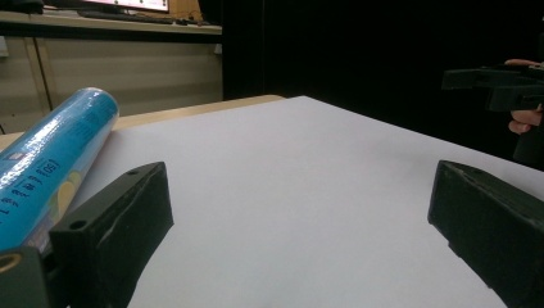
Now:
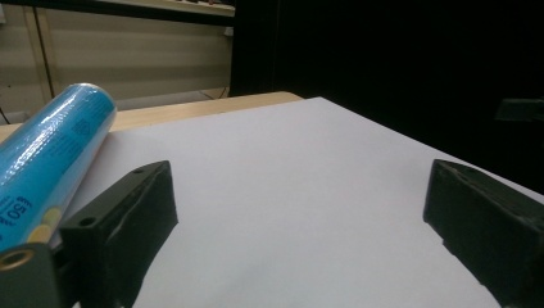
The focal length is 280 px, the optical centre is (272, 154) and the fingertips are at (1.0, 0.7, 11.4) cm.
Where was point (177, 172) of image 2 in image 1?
[173, 171]
